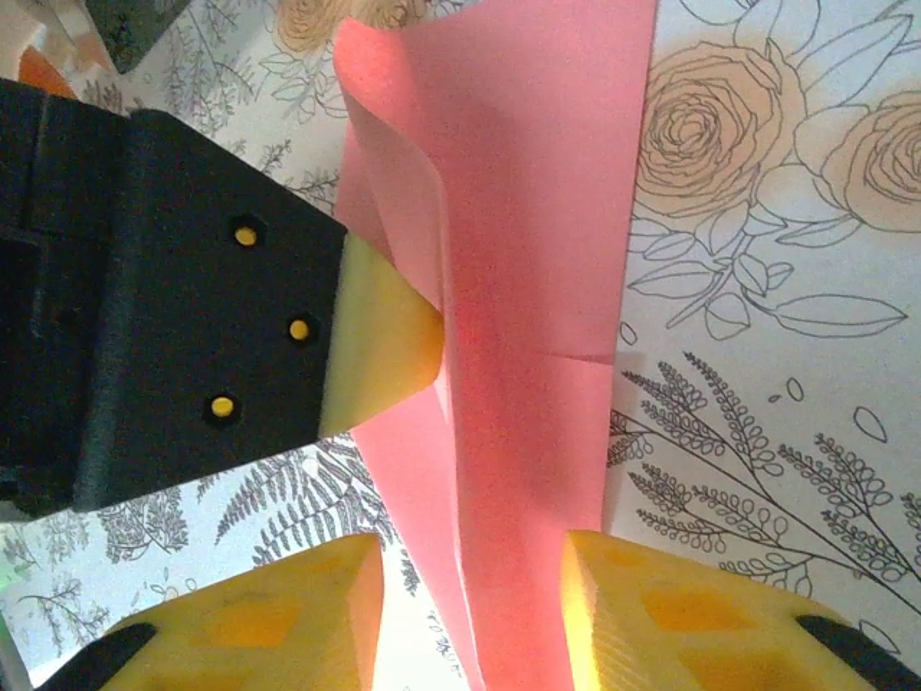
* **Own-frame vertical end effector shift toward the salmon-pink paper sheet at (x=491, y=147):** Up.
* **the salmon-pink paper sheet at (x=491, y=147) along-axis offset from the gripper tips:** 8.9 centimetres.
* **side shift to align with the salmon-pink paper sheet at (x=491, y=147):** Right 0.7 centimetres.
